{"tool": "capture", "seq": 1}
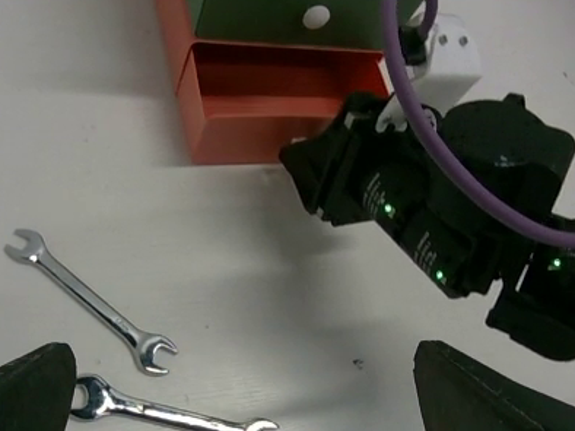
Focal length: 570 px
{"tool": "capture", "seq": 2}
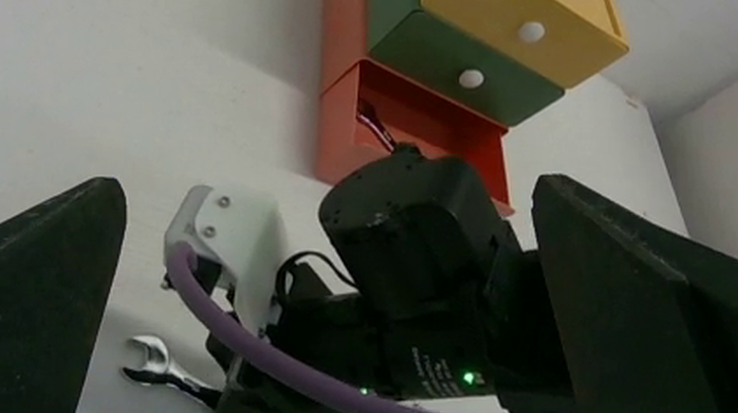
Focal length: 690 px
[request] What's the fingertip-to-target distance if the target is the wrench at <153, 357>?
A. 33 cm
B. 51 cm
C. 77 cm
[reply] A
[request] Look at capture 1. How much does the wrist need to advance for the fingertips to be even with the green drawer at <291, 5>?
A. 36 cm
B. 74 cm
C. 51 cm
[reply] A
